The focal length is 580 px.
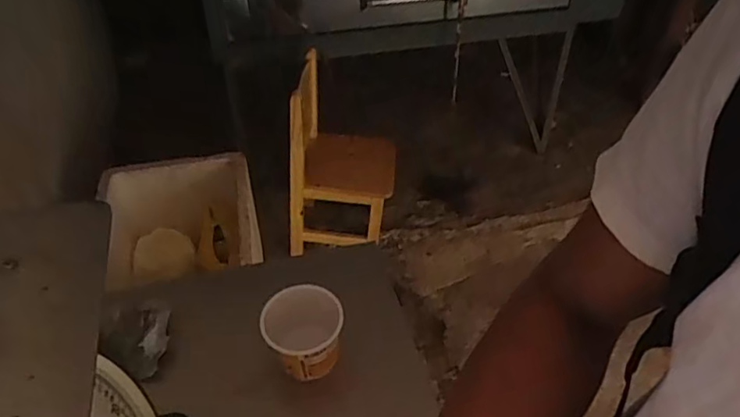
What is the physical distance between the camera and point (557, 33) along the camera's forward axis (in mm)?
1925

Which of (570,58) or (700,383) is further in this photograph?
(570,58)

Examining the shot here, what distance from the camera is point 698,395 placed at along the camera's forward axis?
247mm

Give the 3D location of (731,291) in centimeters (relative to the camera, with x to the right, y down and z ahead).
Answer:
(14.0, 3.2, 22.6)

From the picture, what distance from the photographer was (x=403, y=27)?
1.732m

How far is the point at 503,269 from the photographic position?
1.829m

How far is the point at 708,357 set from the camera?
24.1cm

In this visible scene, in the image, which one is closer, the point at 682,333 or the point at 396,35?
the point at 682,333

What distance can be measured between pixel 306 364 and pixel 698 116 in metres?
0.513

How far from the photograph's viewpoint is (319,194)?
5.598 feet

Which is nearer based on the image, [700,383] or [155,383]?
[700,383]

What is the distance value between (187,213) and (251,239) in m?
0.413

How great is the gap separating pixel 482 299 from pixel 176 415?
3.991 feet

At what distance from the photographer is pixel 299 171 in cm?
161.5

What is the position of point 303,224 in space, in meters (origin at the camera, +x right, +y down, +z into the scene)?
(-0.200, 0.048, 1.738)

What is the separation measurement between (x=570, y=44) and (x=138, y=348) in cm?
174.8

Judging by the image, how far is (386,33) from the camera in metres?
1.732

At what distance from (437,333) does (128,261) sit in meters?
0.852

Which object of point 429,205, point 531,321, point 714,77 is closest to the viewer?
point 714,77

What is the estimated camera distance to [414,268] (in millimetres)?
1800

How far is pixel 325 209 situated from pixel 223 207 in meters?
0.301

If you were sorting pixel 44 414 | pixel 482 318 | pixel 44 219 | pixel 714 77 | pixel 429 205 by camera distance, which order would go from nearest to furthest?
pixel 714 77, pixel 44 414, pixel 44 219, pixel 482 318, pixel 429 205

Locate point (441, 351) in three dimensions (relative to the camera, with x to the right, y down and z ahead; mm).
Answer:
(194, 389, 1578)
